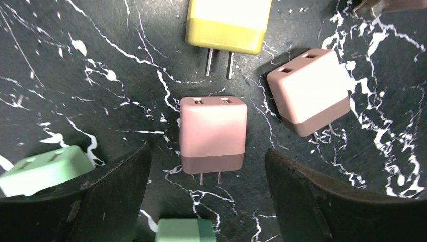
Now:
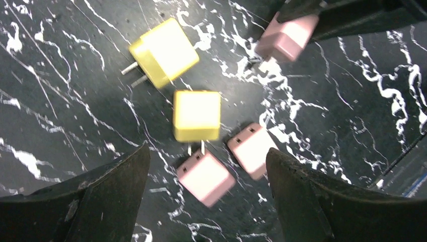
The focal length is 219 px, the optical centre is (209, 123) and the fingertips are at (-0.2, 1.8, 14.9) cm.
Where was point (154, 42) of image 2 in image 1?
out of view
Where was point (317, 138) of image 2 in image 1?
[396, 94]
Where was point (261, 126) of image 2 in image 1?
[327, 50]
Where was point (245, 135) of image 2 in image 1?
[299, 64]
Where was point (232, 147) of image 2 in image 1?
[276, 79]
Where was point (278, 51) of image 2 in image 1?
out of view
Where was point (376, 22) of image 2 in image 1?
out of view
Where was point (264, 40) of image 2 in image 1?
out of view
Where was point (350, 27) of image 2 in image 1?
out of view
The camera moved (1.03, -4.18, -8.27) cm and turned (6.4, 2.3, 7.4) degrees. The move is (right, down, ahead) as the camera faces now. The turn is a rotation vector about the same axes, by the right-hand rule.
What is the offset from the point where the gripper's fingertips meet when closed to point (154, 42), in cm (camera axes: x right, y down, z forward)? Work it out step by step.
Match in image 1: out of view, so can't triangulate
Depth ≈ 17.0 cm
Right of the camera = (x - centre x) × depth / focal length = (154 - 209) × 17.0 / 219 = -4.3 cm
Down from the camera = (y - centre y) × depth / focal length = (42 - 123) × 17.0 / 219 = -6.3 cm
From the fingertips = (right, down, depth) - fingertips = (-4.3, -6.3, 17.0) - (-0.2, 1.8, 14.9) = (-4.1, -8.1, 2.1) cm
Would the fingertips close on that exact spot? no
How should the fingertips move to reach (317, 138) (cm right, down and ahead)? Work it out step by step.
Match in image 1: (396, 94)
Lens distortion: small
Without the rotation = (396, 94) rotated by (-6.4, -2.3, -7.4) degrees = (375, 97)
Parallax in x = 375 - 317 = 58 px
Pixels from centre = 375 - 209 = 166 px
Depth = (focal length × move right - pixels from centre × move ahead) / parallax = (219 × 1.03 - 166 × (-8.27)) / 58 = (225.57 - (-1372.82)) / 58 = 1598.39 / 58 = 27.6 cm
Right of the camera ≈ 13.8 cm
Down from the camera ≈ 1.9 cm
From the fingertips = (right, down, depth) - fingertips = (13.8, 1.9, 27.6) - (-0.2, 1.8, 14.9) = (14.0, 0.1, 12.7) cm
Would the fingertips close on that exact spot? no
